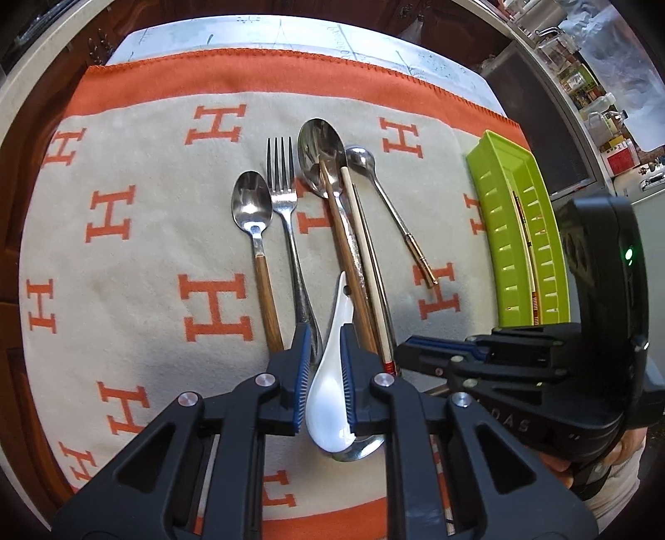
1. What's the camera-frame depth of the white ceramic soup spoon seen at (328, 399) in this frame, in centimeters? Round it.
Close to 14 centimeters.
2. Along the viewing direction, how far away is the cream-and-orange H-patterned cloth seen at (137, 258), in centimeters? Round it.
That's 14 centimeters.
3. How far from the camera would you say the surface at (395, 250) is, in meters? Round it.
Looks like 0.19 meters.
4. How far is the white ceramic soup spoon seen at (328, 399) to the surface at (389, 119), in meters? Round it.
I get 0.24 meters.
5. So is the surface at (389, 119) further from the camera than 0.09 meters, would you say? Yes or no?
Yes.
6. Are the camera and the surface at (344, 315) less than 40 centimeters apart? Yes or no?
Yes.
